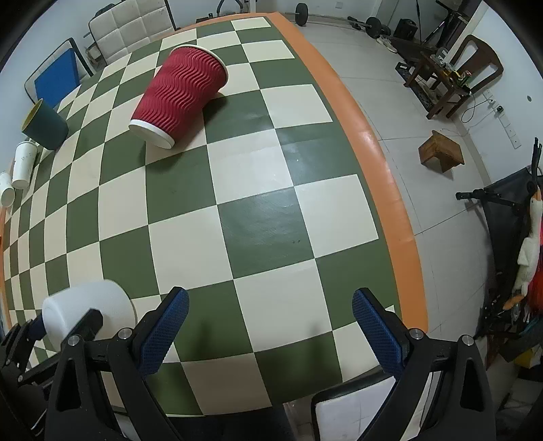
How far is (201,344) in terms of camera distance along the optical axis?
0.176m

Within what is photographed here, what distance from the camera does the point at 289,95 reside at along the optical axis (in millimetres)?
231

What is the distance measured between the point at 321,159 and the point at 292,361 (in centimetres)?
21.0

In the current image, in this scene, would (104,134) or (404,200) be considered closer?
(104,134)

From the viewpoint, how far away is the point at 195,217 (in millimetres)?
199

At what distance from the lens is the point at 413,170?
3.329 ft

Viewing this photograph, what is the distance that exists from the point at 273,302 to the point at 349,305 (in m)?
0.075

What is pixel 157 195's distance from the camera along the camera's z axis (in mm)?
202

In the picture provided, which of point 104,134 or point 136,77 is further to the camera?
point 136,77

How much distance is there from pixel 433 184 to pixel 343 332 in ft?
4.345

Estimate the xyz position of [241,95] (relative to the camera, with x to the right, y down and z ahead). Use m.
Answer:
(-0.037, -0.175, 0.229)

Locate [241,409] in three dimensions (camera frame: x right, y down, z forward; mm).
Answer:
(-30, 191, 161)

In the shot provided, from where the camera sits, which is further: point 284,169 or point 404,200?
point 404,200

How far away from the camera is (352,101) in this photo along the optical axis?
22.8 centimetres

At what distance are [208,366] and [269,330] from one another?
7.5 cm

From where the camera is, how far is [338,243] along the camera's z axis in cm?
19.7

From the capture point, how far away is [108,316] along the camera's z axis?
0.173m
